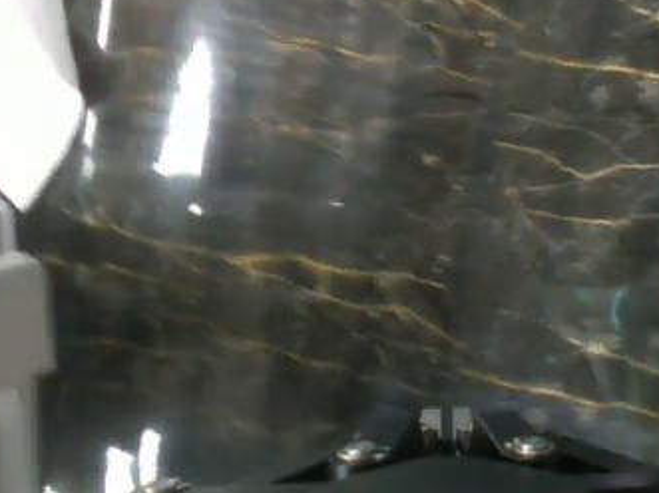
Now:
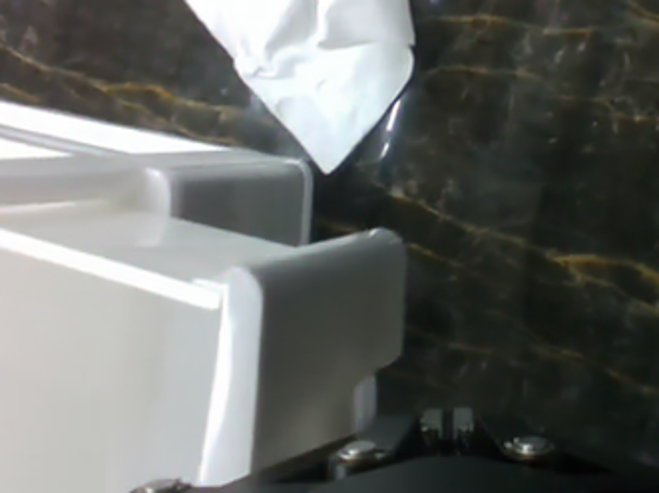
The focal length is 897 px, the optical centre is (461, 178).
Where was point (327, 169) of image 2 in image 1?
[21, 205]
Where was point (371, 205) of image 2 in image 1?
[67, 233]
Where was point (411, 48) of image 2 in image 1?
[78, 87]
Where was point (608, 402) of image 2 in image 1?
[289, 379]
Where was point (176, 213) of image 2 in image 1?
out of view
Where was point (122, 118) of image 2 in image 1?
out of view
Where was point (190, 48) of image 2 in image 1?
out of view
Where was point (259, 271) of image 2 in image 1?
out of view
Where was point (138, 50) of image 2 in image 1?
out of view
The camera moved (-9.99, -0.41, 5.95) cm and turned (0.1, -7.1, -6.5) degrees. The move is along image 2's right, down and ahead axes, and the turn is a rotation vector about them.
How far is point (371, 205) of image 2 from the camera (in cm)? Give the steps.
Same point in image 1: (67, 233)
Lens distortion: small
With the camera's turn undone = (67, 233) rotated by (-0.1, 7.1, 6.5) degrees = (190, 195)
Disparity in x = 190 − 371 = -181 px
Pixels from centre = 190 − 461 = -271 px
Depth = (focal length × move right − pixels from centre × move ahead) ÷ disparity = (897 × (-9.99) − (-271) × 5.95) ÷ (-181) = (-8961.03 − (-1612.45)) ÷ (-181) = -7348.58 ÷ (-181) = 40.6 cm
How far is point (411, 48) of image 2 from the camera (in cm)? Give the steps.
Same point in image 1: (78, 87)
Lens distortion: small
With the camera's turn undone = (78, 87) rotated by (-0.1, 7.1, 6.5) degrees = (215, 58)
Disparity in x = 215 − 411 = -196 px
Pixels from centre = 215 − 461 = -246 px
Depth = (focal length × move right − pixels from centre × move ahead) ÷ disparity = (897 × (-9.99) − (-246) × 5.95) ÷ (-196) = (-8961.03 − (-1463.7)) ÷ (-196) = -7497.33 ÷ (-196) = 38.3 cm
